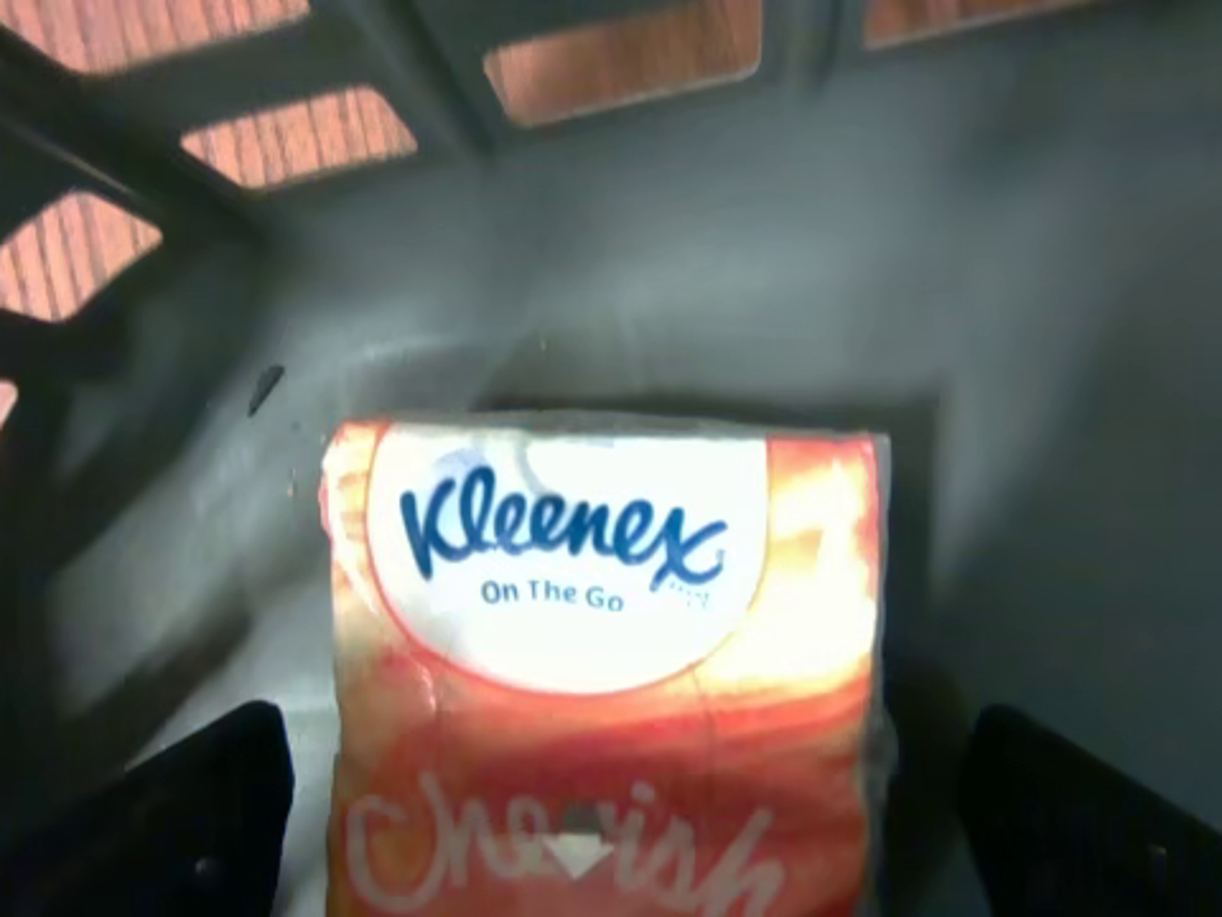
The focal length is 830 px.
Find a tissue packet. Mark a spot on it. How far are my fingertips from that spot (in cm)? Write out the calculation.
Where the fingertips would meet: pixel (610, 751), depth ≈ 9.5 cm
Tissue packet: pixel (604, 571), depth ≈ 7.3 cm
Forward = object depth - fingertip depth = 7.3 - 9.5 = -2.2 cm
Right of the fingertips ≈ 0.0 cm
Down from the fingertips ≈ -2.4 cm
Total distance = √(forward² + right² + down²) = √((-2.2)² + 0.0² + (-2.4)²) = 3.3 cm
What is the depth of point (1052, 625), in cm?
9.6
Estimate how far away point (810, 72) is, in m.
0.09
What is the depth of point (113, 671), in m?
0.11
